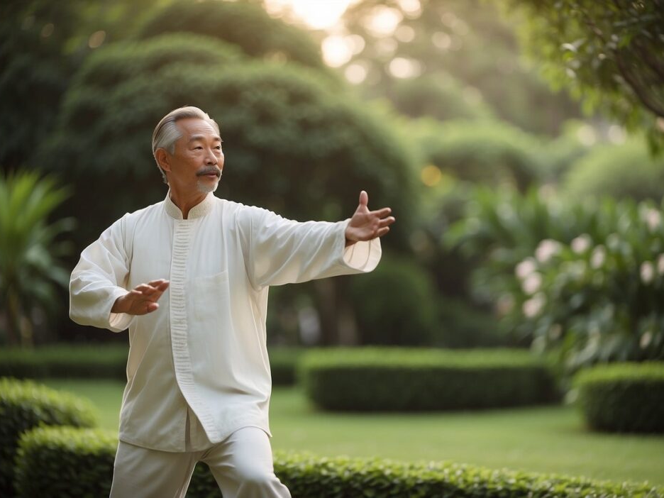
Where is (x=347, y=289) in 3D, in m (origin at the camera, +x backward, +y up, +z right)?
(-15.51, -0.74, 0.29)

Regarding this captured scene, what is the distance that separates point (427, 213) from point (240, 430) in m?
14.8

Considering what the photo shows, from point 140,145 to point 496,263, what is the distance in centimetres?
540

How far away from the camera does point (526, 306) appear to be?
9848 mm

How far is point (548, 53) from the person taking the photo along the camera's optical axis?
5.91 meters

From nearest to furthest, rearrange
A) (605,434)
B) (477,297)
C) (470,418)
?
(605,434) < (470,418) < (477,297)

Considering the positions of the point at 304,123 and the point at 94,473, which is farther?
the point at 304,123

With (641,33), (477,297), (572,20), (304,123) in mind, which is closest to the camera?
(641,33)

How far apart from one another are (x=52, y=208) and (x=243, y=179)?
116 inches

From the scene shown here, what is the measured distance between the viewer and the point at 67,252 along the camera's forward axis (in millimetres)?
12572

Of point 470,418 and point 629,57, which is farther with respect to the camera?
point 470,418

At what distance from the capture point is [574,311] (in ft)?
29.9

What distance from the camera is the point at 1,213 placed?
10634mm

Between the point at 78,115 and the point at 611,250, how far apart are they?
27.2 feet

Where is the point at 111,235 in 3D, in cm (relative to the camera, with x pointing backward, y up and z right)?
(-329, 5, -86)

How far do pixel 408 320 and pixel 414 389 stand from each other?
4.93 m

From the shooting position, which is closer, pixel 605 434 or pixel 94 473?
pixel 94 473

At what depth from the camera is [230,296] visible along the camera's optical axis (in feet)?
10.4

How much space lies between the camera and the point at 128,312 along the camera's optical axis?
288cm

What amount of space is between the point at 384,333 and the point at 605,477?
1000cm

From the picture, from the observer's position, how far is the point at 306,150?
1327 cm

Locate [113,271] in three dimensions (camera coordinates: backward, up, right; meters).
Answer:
(-3.22, -0.09, -0.84)

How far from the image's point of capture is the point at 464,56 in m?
30.5
